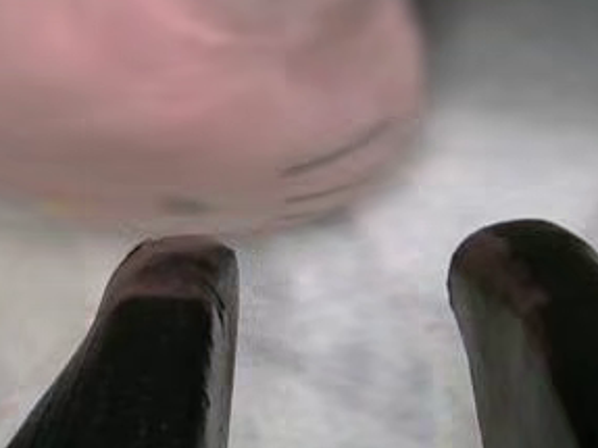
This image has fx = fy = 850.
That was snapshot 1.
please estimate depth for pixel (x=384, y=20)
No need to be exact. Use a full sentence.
Along the camera's viewing axis, pixel (x=384, y=20) is 438mm out.
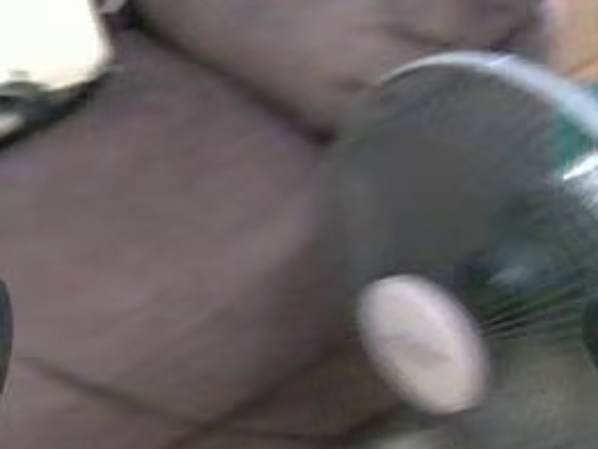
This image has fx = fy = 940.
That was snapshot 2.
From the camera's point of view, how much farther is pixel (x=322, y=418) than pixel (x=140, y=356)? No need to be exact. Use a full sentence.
The distance from the camera to pixel (x=322, y=418) exceeds that to pixel (x=140, y=356) by 150mm.
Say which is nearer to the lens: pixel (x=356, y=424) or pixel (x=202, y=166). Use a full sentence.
The nearer to the camera, of pixel (x=356, y=424) and pixel (x=202, y=166), is pixel (x=202, y=166).
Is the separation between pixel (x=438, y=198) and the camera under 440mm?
no
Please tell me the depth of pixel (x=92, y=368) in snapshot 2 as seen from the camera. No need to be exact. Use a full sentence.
Relative to the camera, pixel (x=92, y=368) in snapshot 2 sits at a depth of 751mm.
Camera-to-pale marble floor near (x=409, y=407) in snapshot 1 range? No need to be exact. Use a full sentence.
The range from the camera to the pale marble floor near (x=409, y=407) in snapshot 1 is 589mm.
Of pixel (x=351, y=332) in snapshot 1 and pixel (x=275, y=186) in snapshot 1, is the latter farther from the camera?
no
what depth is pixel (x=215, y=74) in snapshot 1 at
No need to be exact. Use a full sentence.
The picture puts pixel (x=215, y=74) in snapshot 1 at a depth of 409mm.
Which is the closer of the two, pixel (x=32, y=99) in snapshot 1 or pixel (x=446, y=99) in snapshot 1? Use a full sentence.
Of pixel (x=32, y=99) in snapshot 1 and pixel (x=446, y=99) in snapshot 1, the lower depth value goes to pixel (x=32, y=99) in snapshot 1.
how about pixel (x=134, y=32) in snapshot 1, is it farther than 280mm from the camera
yes
